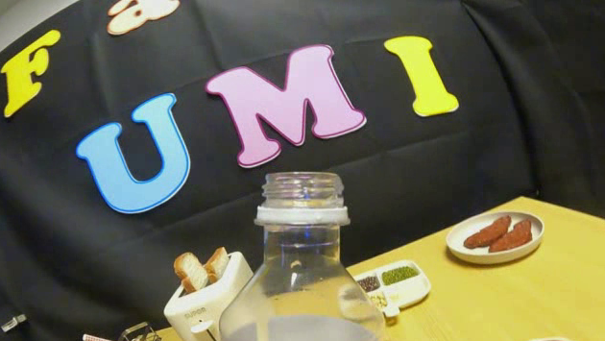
(1) Tell me if point 487,107 is farther away than point 486,299.
[1] Yes [2] No
Solution: 1
(2) Taking depth into account, what's the distance between point 487,107 and point 486,299?
[1] 30.2 in [2] 55.5 in
Solution: 1
(3) What's the depth of point 84,189 in this frame?
[1] 49.8 in [2] 28.1 in [3] 88.3 in [4] 156.6 in
Solution: 2
(4) Depth estimate for point 302,82, please.
[1] 19.3 in [2] 31.9 in [3] 53.0 in
Solution: 2
(5) how far away is point 233,169 from the camera in this shot
[1] 30.3 in [2] 95.0 in [3] 53.7 in
Solution: 1
(6) How far is point 302,82 to point 233,169?
[1] 12.5 in [2] 6.4 in
Solution: 1
